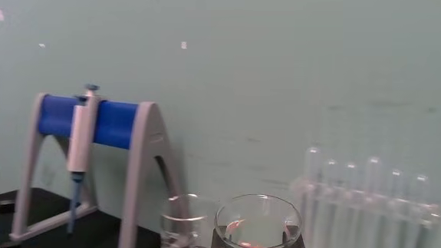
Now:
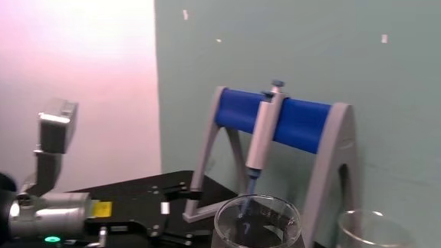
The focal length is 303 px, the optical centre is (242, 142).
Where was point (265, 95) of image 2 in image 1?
[79, 99]
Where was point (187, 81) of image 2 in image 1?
[12, 89]
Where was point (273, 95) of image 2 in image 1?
[86, 99]
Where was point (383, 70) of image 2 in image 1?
[187, 72]
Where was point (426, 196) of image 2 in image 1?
[229, 174]
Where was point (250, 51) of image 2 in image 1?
[75, 56]
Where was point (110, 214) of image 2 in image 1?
out of view
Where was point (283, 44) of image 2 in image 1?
[105, 50]
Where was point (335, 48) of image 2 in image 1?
[149, 54]
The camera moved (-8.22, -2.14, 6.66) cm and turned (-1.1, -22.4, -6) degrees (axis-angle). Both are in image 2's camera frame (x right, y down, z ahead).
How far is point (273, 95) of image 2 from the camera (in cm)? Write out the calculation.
Match in image 1: (86, 99)
Lens distortion: small
Without the rotation = (86, 99) rotated by (1.1, 22.4, 6) degrees = (221, 89)
Parallax in x = 221 - 273 = -52 px
Pixels from centre = 221 - 242 = -21 px
Depth = (focal length * move right - pixels from centre * move ahead) / parallax = (303 * (-8.22) - (-21) * 6.66) / (-52) = (-2490.66 - (-139.86)) / (-52) = -2350.8 / (-52) = 45.2 cm
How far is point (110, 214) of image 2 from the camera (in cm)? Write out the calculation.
Match in image 1: out of view, so can't triangulate
Depth by eye ~ 36.9 cm
